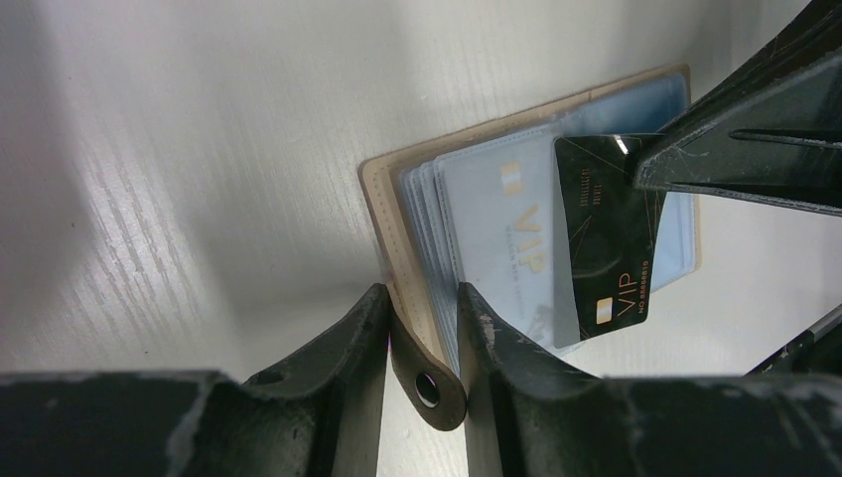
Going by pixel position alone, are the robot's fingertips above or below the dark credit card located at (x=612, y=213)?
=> below
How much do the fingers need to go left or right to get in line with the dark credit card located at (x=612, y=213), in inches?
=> right by 3.0
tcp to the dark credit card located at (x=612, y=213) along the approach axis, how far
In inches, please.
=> 1.5
